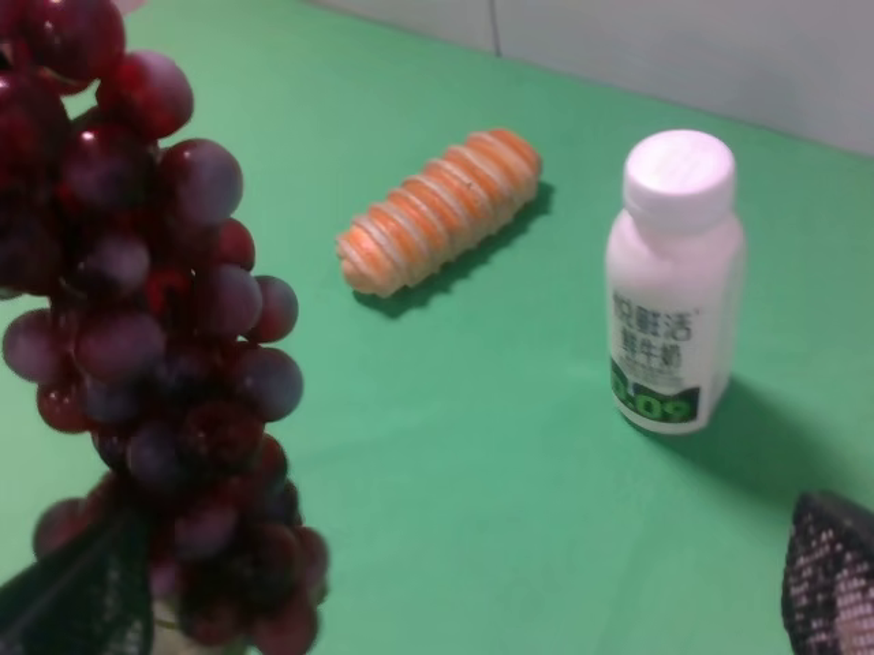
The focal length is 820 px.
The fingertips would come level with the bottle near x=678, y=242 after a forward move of 7.9 inches.
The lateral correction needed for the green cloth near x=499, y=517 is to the right.
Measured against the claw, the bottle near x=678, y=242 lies right.
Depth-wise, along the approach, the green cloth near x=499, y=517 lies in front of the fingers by 9.0 inches.
